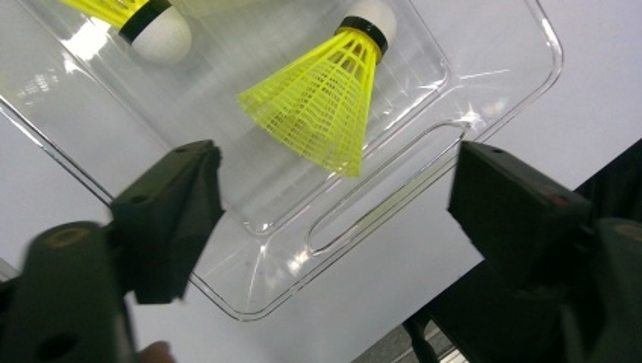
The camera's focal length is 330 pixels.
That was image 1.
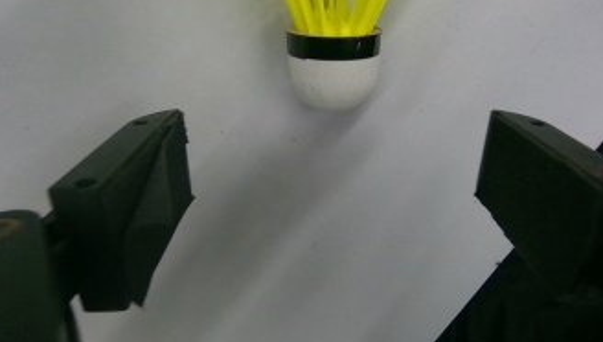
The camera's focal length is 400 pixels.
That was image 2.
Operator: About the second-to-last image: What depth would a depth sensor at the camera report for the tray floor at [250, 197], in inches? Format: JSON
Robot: {"answer_in": 7.7}
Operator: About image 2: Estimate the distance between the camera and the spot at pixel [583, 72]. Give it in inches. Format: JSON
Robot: {"answer_in": 5.9}
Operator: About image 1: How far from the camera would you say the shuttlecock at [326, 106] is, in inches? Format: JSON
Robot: {"answer_in": 6.0}
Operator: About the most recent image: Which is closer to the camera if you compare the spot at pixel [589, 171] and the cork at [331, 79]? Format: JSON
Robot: {"answer": "spot at pixel [589, 171]"}
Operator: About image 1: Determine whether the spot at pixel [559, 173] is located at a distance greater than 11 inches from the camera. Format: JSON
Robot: {"answer": false}
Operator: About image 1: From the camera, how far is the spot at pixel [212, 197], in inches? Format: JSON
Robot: {"answer_in": 4.1}
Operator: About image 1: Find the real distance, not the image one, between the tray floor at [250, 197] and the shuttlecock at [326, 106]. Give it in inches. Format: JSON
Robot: {"answer_in": 3.0}
